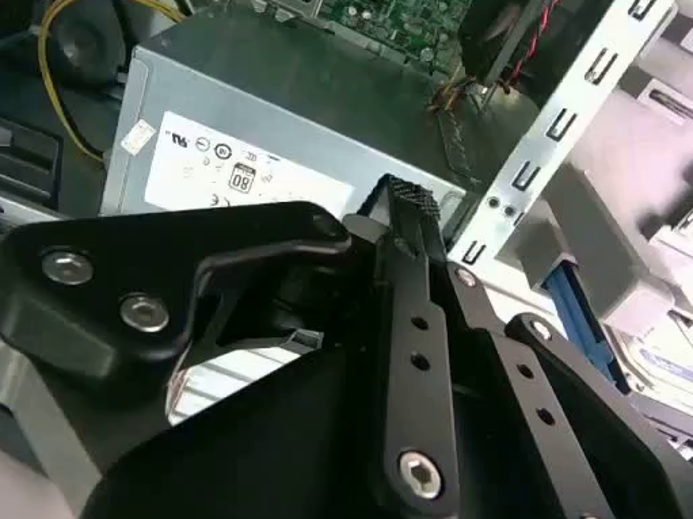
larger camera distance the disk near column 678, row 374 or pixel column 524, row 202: the disk near column 678, row 374
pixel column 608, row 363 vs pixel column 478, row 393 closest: pixel column 478, row 393
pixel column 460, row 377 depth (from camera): 104 mm
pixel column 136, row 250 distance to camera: 84 mm
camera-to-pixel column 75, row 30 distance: 331 mm
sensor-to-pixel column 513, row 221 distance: 203 mm
